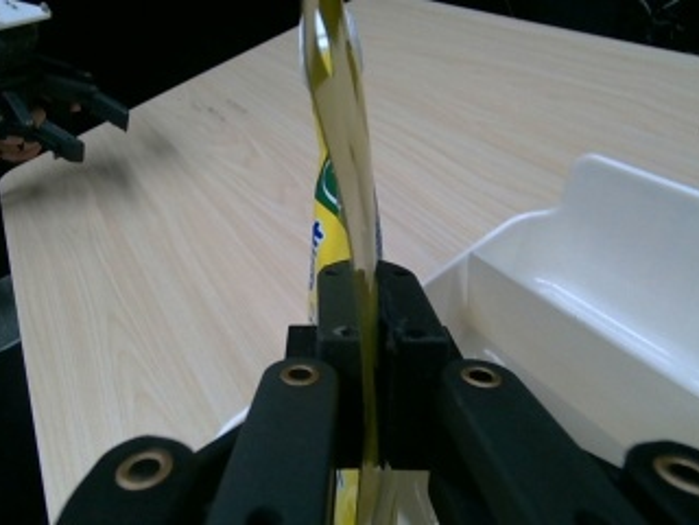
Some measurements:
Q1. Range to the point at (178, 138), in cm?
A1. 53.4 centimeters.

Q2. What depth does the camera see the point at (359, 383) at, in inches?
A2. 3.0 inches.

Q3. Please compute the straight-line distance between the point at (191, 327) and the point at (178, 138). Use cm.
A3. 29.0 centimeters.

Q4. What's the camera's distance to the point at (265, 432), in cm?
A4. 5.8 centimeters.

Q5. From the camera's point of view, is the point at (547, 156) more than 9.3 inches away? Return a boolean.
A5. True

